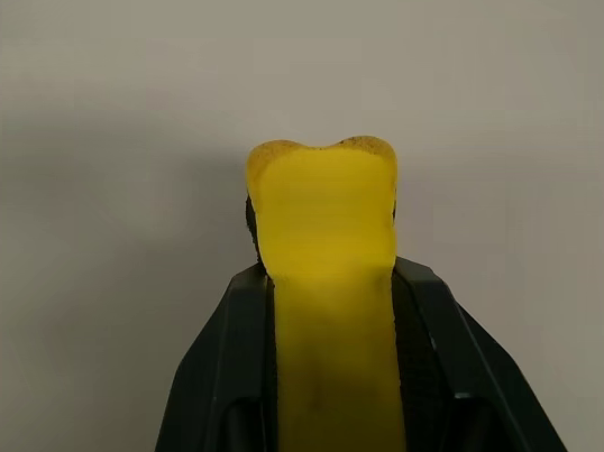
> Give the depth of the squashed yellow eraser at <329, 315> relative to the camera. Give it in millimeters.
82 millimeters.
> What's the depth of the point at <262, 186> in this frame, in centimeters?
9.0 centimeters.
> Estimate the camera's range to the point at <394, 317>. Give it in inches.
3.3 inches.
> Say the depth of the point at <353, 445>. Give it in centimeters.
7.7 centimeters.
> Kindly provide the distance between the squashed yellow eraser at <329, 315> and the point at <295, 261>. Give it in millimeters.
12 millimeters.
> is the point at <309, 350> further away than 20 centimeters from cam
No.
